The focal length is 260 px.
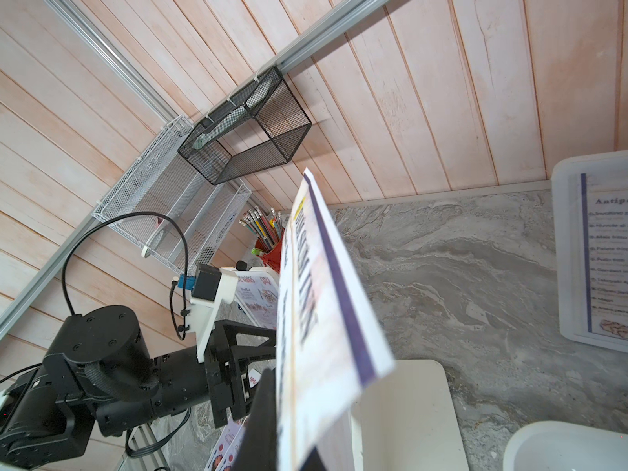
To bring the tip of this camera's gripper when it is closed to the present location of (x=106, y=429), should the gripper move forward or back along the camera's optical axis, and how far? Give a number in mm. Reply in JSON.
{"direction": "forward", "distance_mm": 135}

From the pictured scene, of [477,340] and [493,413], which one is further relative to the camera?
[477,340]

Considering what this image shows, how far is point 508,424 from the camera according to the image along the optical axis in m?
0.35

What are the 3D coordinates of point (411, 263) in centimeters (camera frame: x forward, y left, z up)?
(54.1, -18.3, -4.9)

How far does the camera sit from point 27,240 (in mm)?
541

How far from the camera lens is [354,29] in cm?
44.0

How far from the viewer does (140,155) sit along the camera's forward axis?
685mm

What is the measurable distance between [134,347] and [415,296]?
0.44m

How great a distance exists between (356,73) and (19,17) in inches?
31.73

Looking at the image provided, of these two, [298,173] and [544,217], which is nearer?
[544,217]

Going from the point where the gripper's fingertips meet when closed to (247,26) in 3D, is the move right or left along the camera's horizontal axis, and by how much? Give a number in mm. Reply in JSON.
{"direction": "left", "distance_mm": 118}

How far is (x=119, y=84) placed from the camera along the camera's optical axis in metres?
0.68

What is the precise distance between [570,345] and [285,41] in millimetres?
601

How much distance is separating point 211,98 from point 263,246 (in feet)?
1.31

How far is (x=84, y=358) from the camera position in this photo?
190 mm

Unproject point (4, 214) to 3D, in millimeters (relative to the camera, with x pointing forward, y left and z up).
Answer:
(513, 716, 45)

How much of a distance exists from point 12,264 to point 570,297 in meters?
1.00

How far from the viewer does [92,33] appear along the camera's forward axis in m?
0.61

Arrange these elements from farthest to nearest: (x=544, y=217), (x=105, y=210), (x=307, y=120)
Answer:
(x=105, y=210) > (x=307, y=120) > (x=544, y=217)

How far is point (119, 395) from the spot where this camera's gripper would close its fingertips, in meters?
0.21

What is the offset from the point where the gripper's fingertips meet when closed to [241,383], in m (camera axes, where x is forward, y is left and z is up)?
(0.167, 0.062, -0.091)

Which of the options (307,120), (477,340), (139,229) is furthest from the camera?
(139,229)

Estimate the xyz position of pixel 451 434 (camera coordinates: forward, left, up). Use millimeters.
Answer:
(369, -172, -238)

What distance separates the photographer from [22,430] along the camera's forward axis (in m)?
0.20

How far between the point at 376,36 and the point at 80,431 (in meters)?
0.61

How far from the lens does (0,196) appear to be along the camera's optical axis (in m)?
0.51

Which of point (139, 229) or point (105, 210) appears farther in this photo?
point (139, 229)
